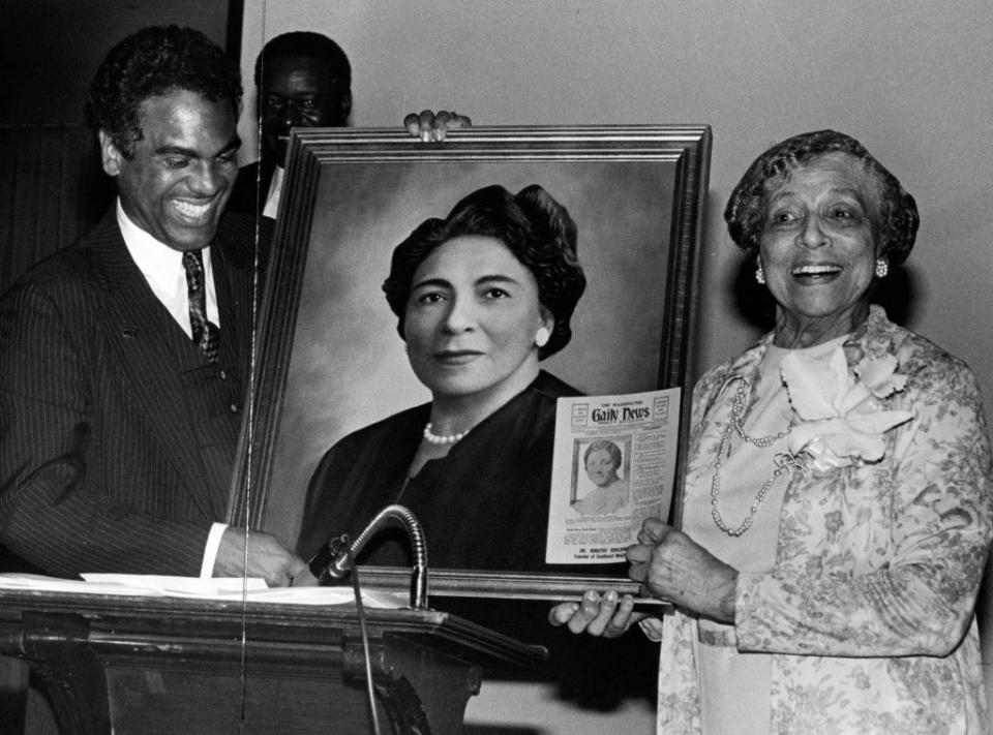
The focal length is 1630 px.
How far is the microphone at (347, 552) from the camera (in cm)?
273.5
